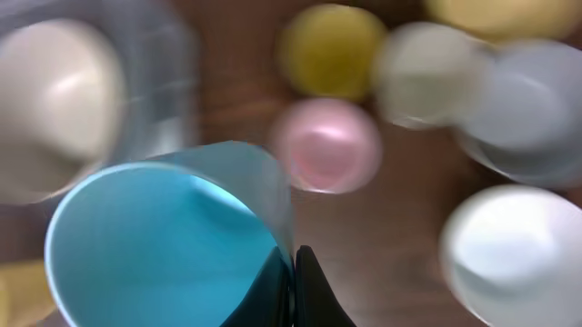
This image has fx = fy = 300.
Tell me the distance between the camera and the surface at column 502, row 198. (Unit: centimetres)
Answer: 28
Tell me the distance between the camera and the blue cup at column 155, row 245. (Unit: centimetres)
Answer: 13
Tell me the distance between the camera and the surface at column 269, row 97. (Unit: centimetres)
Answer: 34
